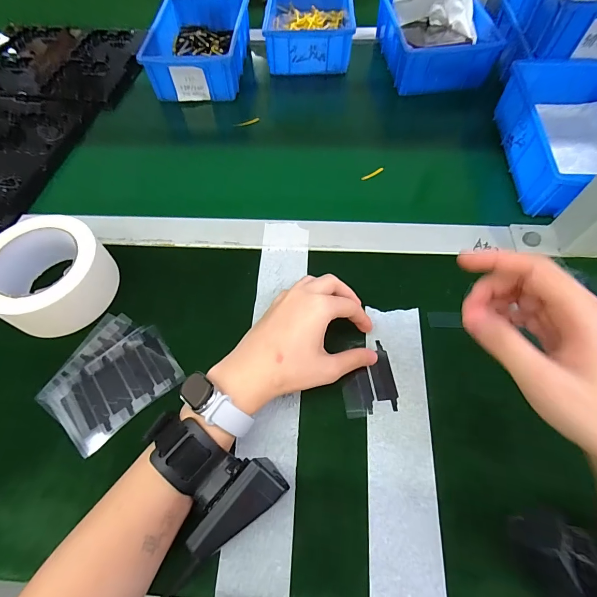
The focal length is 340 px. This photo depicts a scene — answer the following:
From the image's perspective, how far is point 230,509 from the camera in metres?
0.228

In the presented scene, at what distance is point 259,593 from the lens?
0.236 meters

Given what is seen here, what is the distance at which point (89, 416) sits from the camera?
0.959 feet

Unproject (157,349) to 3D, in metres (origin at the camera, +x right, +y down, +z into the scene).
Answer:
(-0.136, 0.049, 0.325)

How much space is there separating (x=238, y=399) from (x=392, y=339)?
163mm

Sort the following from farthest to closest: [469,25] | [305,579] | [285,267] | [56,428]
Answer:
[469,25] → [285,267] → [56,428] → [305,579]

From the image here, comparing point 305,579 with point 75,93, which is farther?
point 75,93

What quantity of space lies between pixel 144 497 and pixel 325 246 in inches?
11.10

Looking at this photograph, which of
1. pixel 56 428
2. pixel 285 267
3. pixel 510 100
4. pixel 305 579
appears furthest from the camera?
pixel 510 100

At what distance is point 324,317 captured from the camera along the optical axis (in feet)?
0.883

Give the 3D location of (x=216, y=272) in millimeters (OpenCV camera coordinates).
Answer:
(-132, -41, 551)

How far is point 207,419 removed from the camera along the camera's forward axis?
0.218 meters

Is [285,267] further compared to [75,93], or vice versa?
[75,93]

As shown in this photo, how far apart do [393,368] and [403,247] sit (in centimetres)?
13.9

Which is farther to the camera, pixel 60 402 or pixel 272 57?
pixel 272 57

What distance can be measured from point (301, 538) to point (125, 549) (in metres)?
0.119

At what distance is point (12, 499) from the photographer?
26.2 centimetres

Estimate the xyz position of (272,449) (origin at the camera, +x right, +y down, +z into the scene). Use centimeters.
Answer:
(-2.2, 12.5, 28.2)

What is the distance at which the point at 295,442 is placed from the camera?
284mm

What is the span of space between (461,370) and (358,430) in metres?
0.108

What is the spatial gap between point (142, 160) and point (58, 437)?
1.408 ft

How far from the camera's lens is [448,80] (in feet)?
1.692

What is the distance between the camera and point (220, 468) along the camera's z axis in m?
0.237
